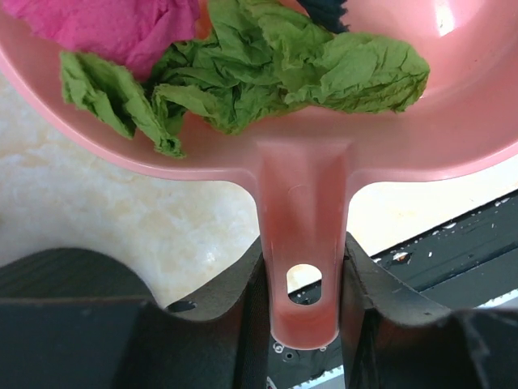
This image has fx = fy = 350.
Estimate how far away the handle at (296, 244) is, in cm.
10.8
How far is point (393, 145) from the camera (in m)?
0.102
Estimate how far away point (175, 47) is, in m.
0.096
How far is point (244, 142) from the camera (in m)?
0.103
